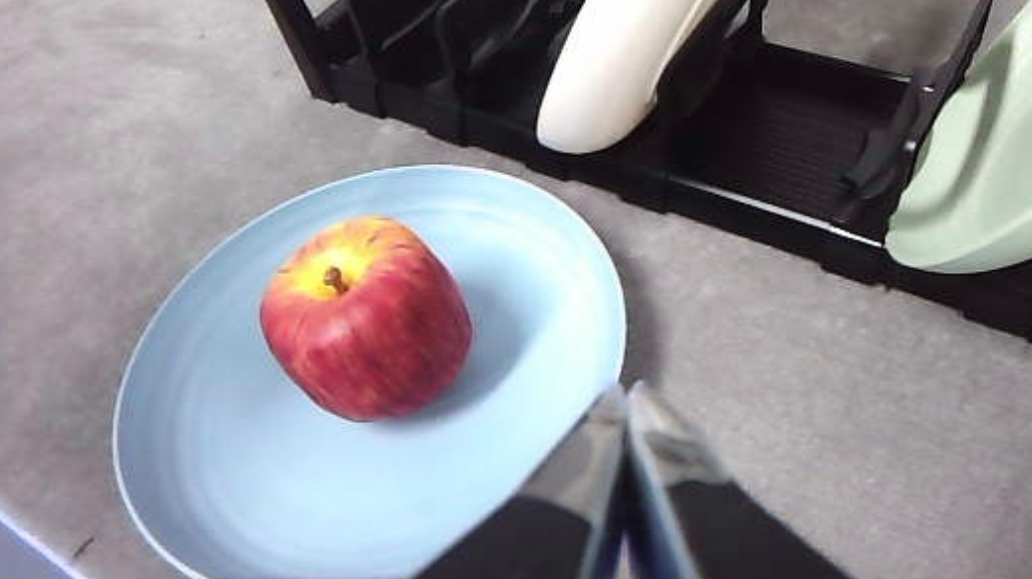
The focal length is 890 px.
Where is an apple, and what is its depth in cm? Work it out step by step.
Pixel: (362, 314)
Edges: (303, 245), (432, 399)
Span in the image = sqrt((432 - 303)^2 + (399 - 245)^2) = 201 px
Actual span ≈ 7.4 cm
Depth = focal length * actual span / span in the image = 890 * 7.4 / 201 = 32.8 cm
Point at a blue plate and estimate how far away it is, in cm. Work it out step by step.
Pixel: (251, 486)
Edges: (170, 563), (541, 192)
Span in the image = sqrt((541 - 170)^2 + (563 - 192)^2) = 525 px
Actual span ≈ 19.9 cm
Depth = focal length * actual span / span in the image = 890 * 19.9 / 525 = 33.7 cm
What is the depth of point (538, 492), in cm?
9.6
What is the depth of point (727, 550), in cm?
8.5
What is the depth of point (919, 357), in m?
0.352
